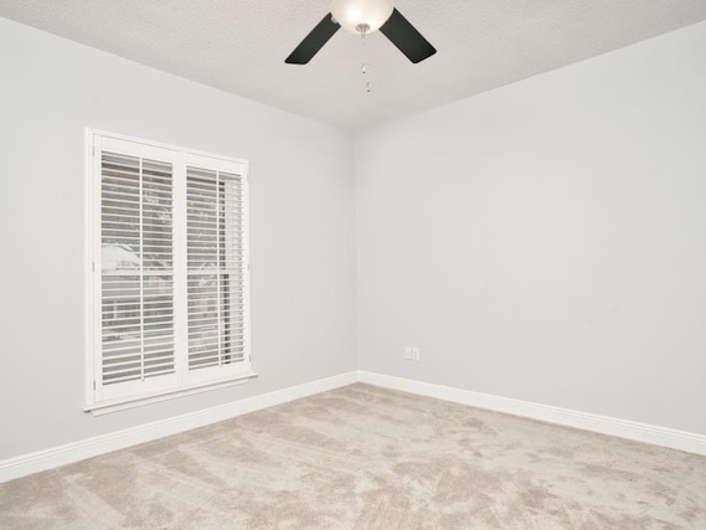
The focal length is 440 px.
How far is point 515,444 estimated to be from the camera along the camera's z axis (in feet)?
9.95

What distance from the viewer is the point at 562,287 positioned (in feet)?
11.4

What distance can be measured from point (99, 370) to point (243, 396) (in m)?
1.22

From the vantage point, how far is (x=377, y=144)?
15.5 ft

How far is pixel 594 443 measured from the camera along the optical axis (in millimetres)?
3044

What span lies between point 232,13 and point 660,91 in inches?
112

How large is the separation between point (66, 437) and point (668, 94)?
4.56 metres

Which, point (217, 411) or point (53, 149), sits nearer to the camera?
point (53, 149)

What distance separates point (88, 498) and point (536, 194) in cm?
365

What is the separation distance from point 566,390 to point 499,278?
1.00m

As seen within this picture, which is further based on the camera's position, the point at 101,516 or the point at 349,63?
the point at 349,63

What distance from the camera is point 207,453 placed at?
2.93 meters

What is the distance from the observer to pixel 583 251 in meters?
3.35

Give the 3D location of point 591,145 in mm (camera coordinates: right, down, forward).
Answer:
(1769, -886, 3324)

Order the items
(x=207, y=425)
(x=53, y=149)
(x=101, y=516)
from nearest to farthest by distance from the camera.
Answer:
(x=101, y=516)
(x=53, y=149)
(x=207, y=425)

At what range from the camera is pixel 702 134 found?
114 inches

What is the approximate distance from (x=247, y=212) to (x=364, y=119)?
1619mm

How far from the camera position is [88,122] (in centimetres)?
297

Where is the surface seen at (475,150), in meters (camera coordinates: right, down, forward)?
(1.09, -1.02, 3.96)

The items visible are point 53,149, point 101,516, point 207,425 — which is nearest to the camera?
point 101,516

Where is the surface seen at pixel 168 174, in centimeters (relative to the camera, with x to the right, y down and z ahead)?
(-142, -70, 336)

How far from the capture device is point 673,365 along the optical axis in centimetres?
298

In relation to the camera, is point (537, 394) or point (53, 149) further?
point (537, 394)
